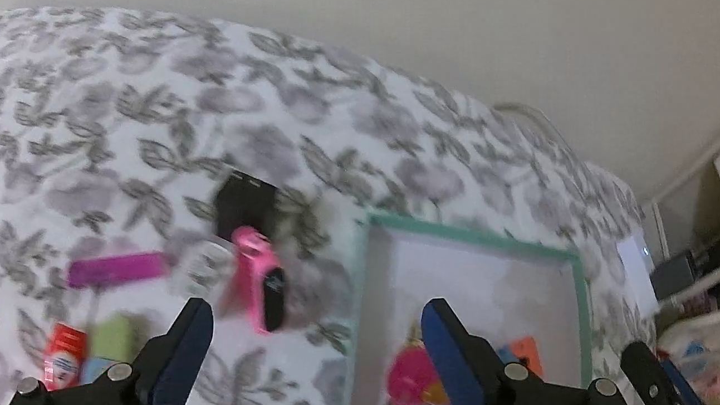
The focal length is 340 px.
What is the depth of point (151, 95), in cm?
31.7
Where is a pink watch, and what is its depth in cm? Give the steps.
Pixel: (259, 272)
Edges: (256, 230), (264, 333)
Apparent size = √((264 - 256)² + (333 - 230)²) = 103 px
Physical size ≈ 6.5 cm
Depth = focal length · physical size / apparent size = 340 · 6.5 / 103 = 21.5 cm
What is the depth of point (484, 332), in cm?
24.7
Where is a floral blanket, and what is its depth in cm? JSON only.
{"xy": [76, 133], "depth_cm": 28.1}
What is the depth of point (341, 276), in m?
0.26
